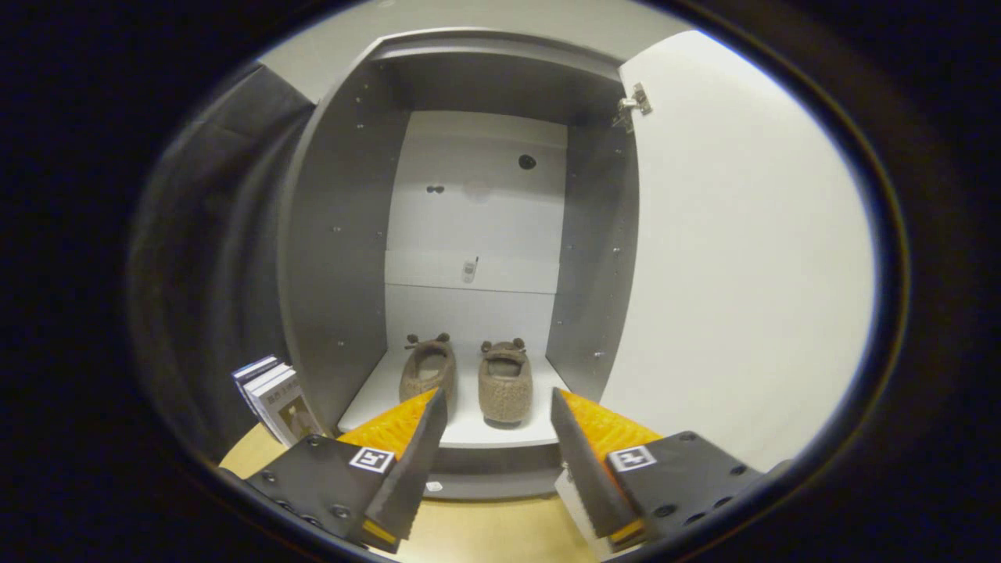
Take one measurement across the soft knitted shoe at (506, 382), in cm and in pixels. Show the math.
Real size ≈ 6.6 cm
Edges: (478, 382), (532, 382)
Size in the image = 532 − 478 = 54 px
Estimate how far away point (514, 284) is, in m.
0.52
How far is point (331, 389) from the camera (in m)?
0.23
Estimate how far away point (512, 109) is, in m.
0.40
